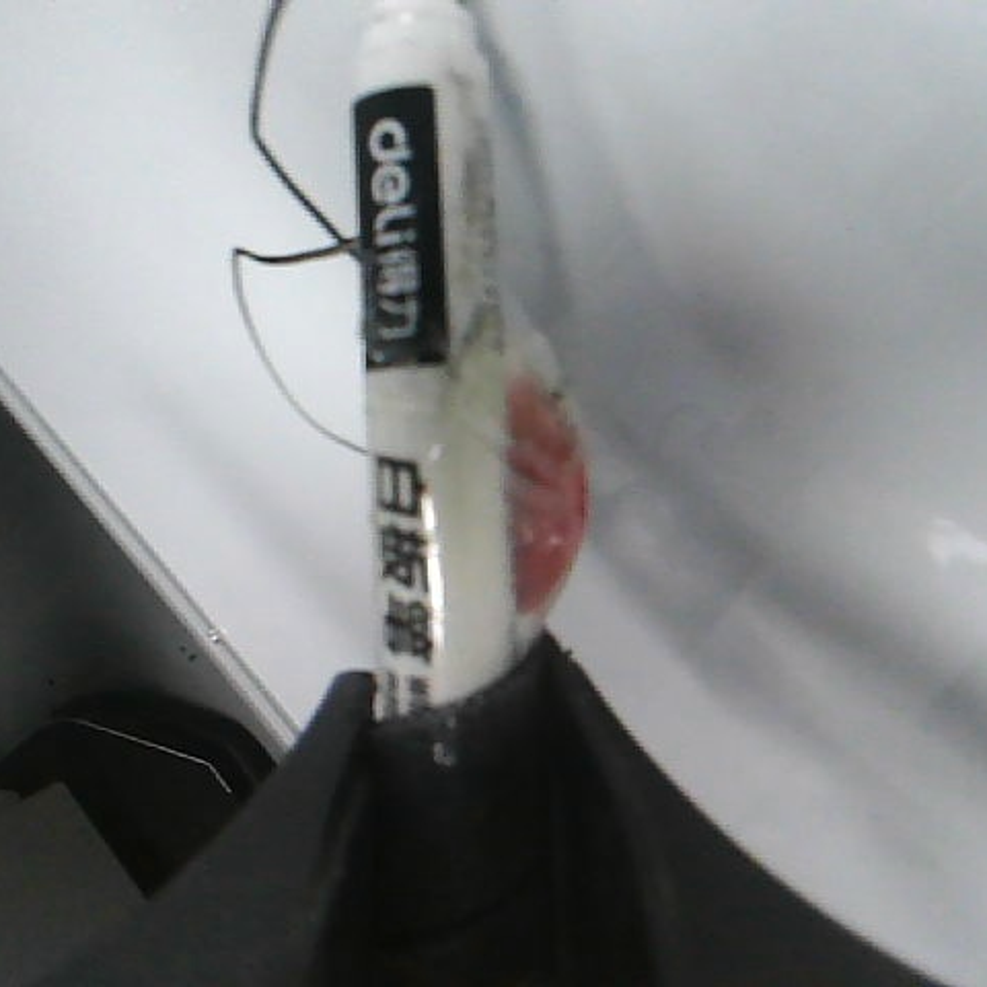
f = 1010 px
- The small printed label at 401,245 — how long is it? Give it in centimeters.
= 2.8
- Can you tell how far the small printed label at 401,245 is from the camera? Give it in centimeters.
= 10.3
